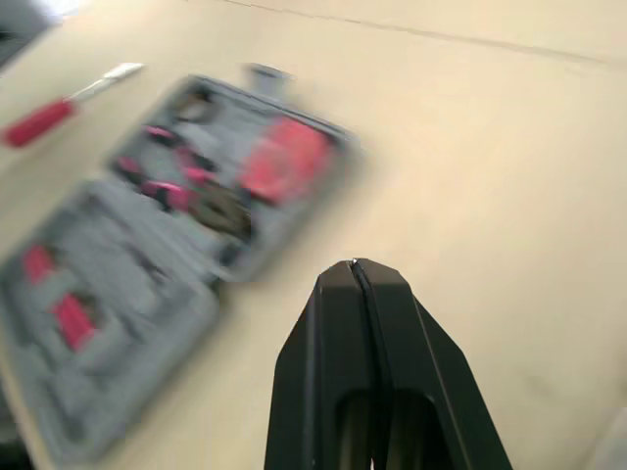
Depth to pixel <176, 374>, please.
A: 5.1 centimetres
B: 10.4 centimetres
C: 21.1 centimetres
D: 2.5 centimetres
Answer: C
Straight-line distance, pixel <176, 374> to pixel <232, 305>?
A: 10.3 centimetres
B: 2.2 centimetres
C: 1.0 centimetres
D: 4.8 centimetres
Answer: D
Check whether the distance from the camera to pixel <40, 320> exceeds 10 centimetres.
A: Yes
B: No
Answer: A
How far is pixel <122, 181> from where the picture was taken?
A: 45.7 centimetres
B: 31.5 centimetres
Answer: B
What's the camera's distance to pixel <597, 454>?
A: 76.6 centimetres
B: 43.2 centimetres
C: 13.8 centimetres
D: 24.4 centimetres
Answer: C
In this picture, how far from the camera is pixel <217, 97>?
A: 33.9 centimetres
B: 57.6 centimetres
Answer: A
